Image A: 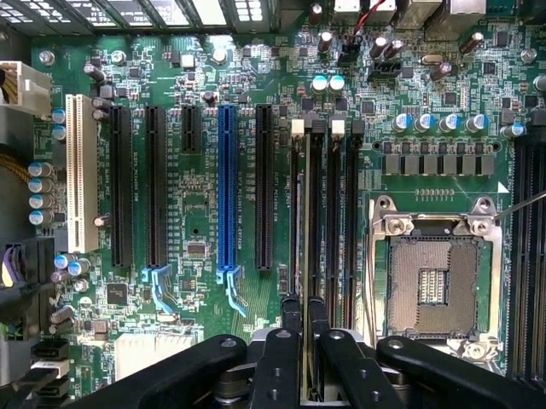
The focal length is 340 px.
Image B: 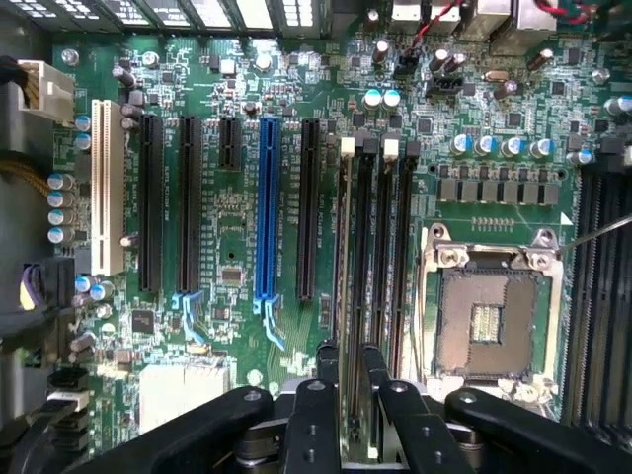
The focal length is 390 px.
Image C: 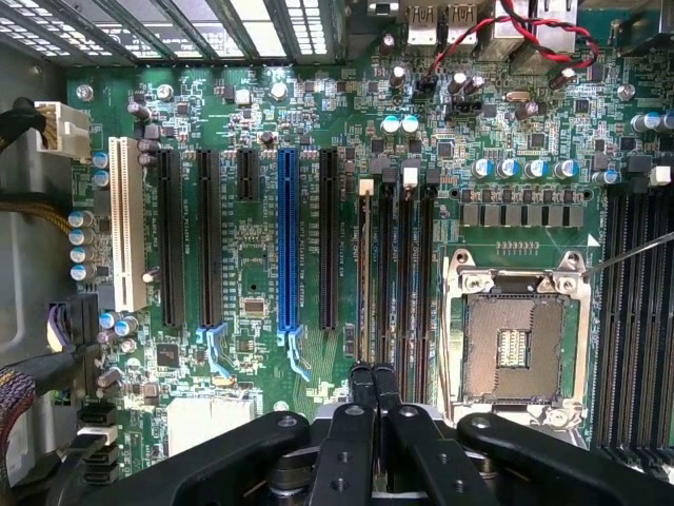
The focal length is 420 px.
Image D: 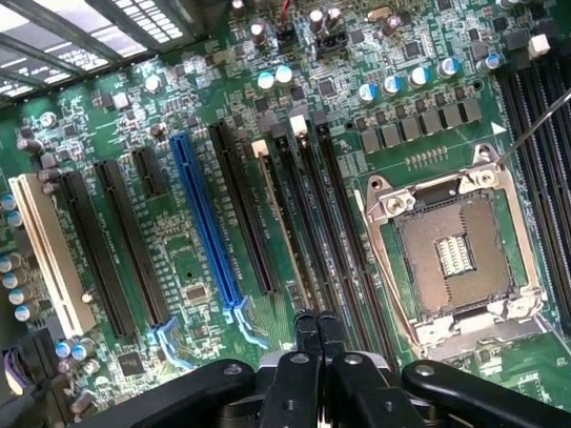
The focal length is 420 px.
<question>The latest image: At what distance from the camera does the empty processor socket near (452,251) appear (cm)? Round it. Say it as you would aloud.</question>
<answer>twenty-one centimetres</answer>
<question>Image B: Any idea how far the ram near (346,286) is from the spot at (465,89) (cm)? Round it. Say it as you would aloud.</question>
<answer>twelve centimetres</answer>
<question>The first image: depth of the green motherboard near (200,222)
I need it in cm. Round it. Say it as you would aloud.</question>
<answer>nineteen centimetres</answer>
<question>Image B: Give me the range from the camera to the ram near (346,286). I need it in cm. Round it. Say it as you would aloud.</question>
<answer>twenty centimetres</answer>
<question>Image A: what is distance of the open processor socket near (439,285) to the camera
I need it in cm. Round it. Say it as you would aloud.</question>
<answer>nineteen centimetres</answer>
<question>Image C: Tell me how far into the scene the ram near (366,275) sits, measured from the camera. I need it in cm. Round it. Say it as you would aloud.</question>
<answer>twenty-one centimetres</answer>
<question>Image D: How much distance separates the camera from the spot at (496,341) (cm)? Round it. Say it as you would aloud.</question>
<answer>twenty-one centimetres</answer>
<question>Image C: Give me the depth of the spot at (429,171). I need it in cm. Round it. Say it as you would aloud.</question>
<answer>nineteen centimetres</answer>
